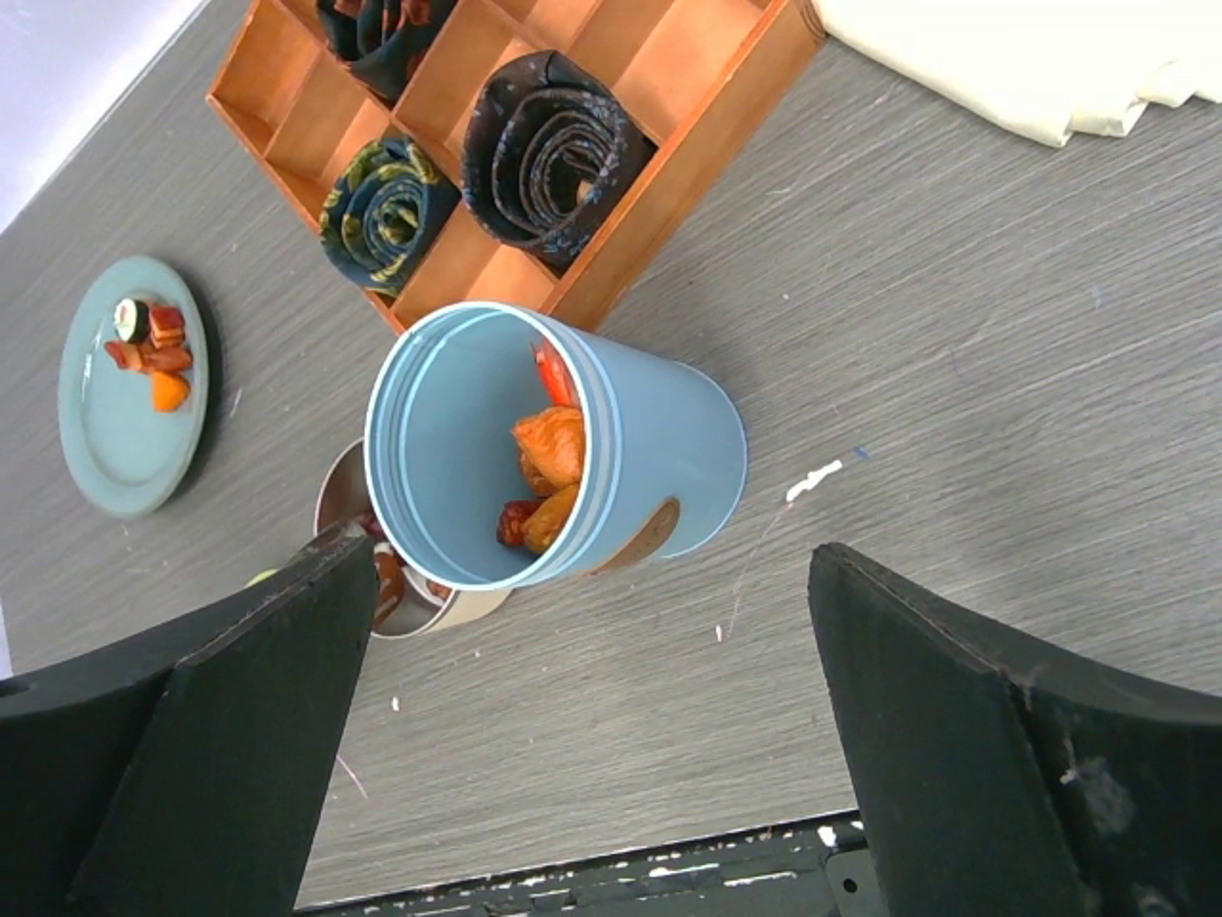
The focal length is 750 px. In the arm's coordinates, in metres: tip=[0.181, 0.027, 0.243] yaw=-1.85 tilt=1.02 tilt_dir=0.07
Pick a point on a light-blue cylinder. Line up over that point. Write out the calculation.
Light-blue cylinder: pixel (455, 386)
Where the gripper would land: (844, 527)
Error right in the image ≈ -0.134 m
Error up in the image ≈ 0.060 m
Image right, in the arm's axes = (cos(yaw), sin(yaw)) = (cos(-1.85), sin(-1.85)) = (-0.276, -0.961)
Image up, in the arm's axes = (-sin(yaw), cos(yaw)) = (0.961, -0.276)
Move = error right · image right + error up · image up = -0.134 · (-0.276, -0.961) + 0.060 · (0.961, -0.276) = (0.095, 0.112) m
Goal = tip + move = (0.181, 0.027) + (0.095, 0.112) = (0.276, 0.139) m
Distance to move = √(0.095² + 0.112²) = 0.147 m
Lined up before moving (within 0.02 m)? 0.147 ≥ 0.02, so no
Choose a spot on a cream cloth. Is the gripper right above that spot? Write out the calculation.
Cream cloth: pixel (1051, 67)
Where the gripper would land: (844, 527)
Error right in the image ≈ 0.090 m
Error up in the image ≈ 0.186 m
Image right, in the arm's axes = (cos(yaw), sin(yaw)) = (cos(-1.85), sin(-1.85)) = (-0.276, -0.961)
Image up, in the arm's axes = (-sin(yaw), cos(yaw)) = (0.961, -0.276)
Move = error right · image right + error up · image up = 0.090 · (-0.276, -0.961) + 0.186 · (0.961, -0.276) = (0.154, -0.138) m
Goal = tip + move = (0.181, 0.027) + (0.154, -0.138) = (0.335, -0.111) m
Distance to move = √(0.154² + (-0.138)²) = 0.207 m
Lined up (within 0.02 m)? 0.207 ≥ 0.02, so no
